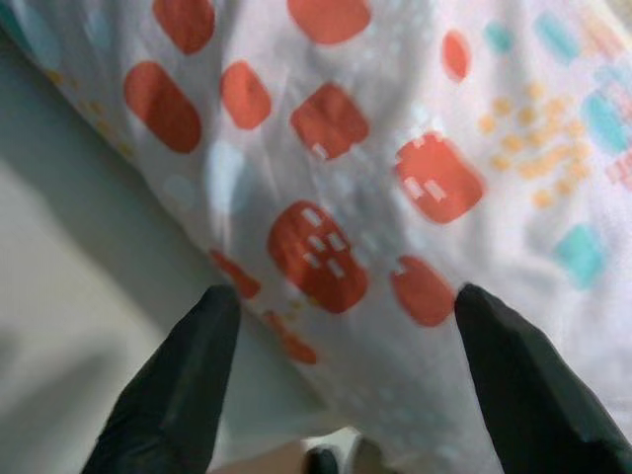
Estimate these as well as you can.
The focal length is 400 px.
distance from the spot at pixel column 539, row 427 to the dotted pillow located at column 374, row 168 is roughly 0.101 metres
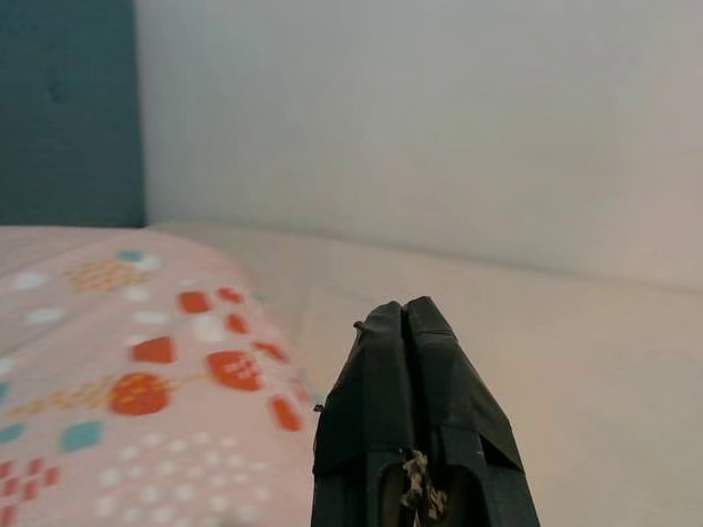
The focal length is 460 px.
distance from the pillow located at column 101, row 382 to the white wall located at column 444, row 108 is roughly 0.726 metres
